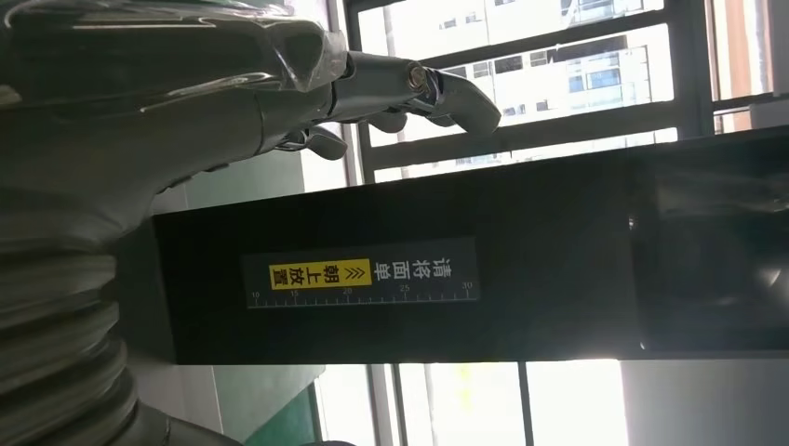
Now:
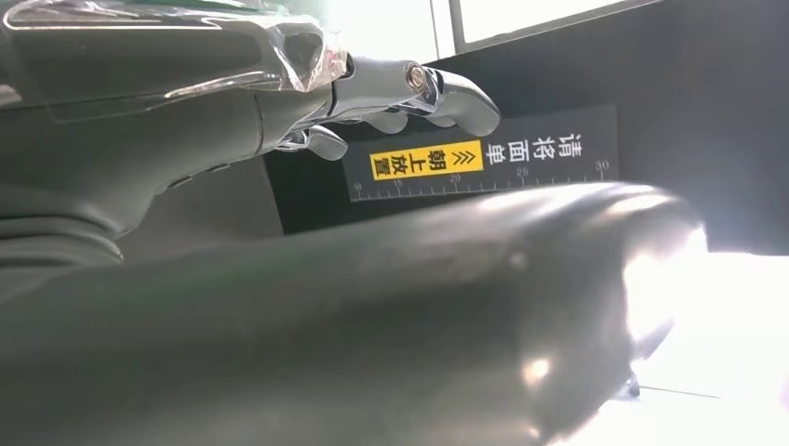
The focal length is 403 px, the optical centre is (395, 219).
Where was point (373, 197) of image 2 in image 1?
[270, 305]
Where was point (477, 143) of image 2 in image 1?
[367, 261]
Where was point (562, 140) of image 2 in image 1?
[435, 263]
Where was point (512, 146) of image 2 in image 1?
[395, 265]
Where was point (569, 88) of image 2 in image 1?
[439, 222]
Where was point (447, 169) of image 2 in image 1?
[340, 283]
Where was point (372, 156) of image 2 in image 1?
[271, 267]
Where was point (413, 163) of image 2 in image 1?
[309, 275]
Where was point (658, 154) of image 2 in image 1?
[506, 278]
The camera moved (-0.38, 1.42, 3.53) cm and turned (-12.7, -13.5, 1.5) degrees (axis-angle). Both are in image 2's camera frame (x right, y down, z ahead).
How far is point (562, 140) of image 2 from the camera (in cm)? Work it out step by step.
In image 1: (435, 263)
Lens distortion: small
With the camera's turn undone = (435, 263) rotated by (12.7, 13.5, -1.5) degrees = (536, 170)
Shift in y = 170 - 140 = 30 px
Pixels from centre = 170 - 219 = -49 px
Depth = (focal length · move down - pixels from centre · move ahead) / shift = (403 · 1.42 - (-49) · 3.53) / 30 = (572.26 - (-172.97)) / 30 = 745.23 / 30 = 24.8 cm
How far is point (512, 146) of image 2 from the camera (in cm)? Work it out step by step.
In image 1: (395, 265)
Lens distortion: small
With the camera's turn undone = (395, 265) rotated by (12.7, 13.5, -1.5) degrees = (492, 174)
Shift in y = 174 - 146 = 28 px
Pixels from centre = 174 - 219 = -45 px
Depth = (focal length · move down - pixels from centre · move ahead) / shift = (403 · 1.42 - (-45) · 3.53) / 28 = (572.26 - (-158.85)) / 28 = 731.11 / 28 = 26.1 cm
